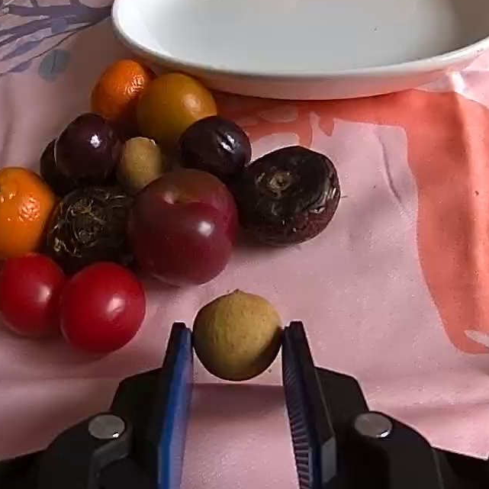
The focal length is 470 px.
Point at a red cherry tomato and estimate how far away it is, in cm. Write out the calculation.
Location: (104, 297)
Edge pixels: (102, 262), (102, 353)
Apparent size = 353 - 262 = 91 px
True size ≈ 3.0 cm
Distance from the camera = focal length × true size / apparent size = 470 × 3.0 / 91 = 15.5 cm
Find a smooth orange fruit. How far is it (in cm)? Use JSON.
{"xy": [11, 204], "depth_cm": 17.1}
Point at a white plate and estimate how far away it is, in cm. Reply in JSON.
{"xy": [321, 32], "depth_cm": 25.9}
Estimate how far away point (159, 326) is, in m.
0.162
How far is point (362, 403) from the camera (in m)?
0.086
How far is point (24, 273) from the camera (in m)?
0.156
